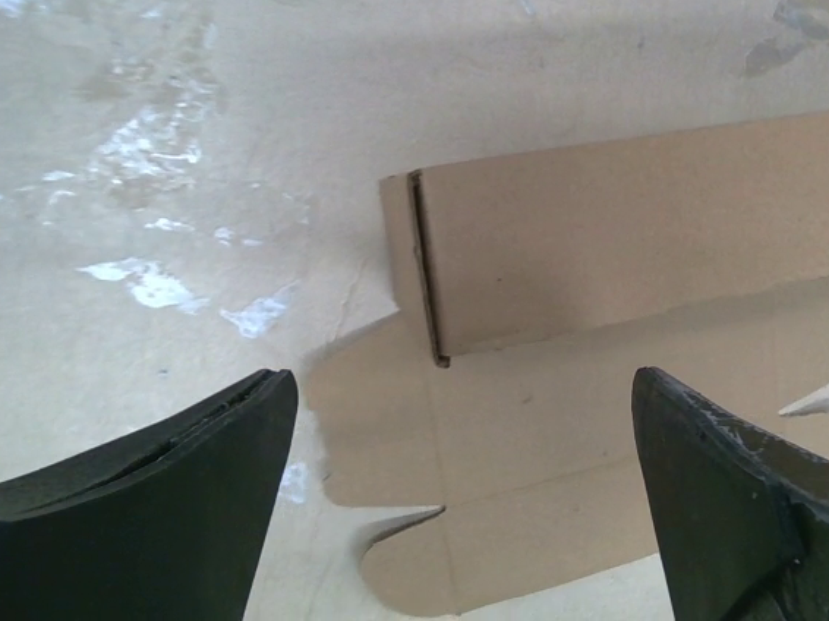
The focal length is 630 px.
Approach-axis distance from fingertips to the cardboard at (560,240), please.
0.035 m
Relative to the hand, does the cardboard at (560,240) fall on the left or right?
right
